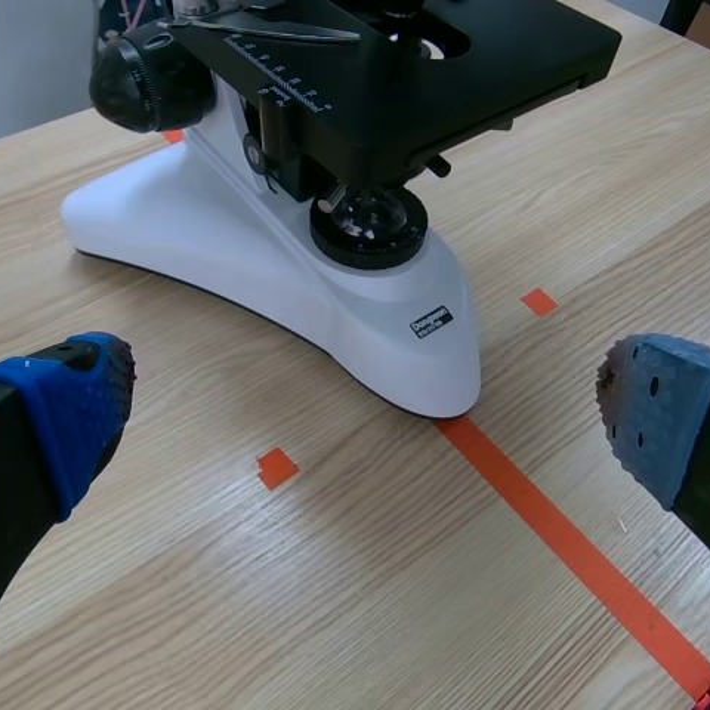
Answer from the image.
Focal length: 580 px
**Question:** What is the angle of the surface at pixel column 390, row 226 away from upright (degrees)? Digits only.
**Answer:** 66

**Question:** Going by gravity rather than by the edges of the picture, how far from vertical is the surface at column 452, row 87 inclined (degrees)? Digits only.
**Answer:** 84

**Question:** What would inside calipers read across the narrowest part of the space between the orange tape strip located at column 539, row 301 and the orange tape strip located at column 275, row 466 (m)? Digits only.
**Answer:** 0.199

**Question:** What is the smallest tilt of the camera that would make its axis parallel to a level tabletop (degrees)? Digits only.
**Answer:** 53

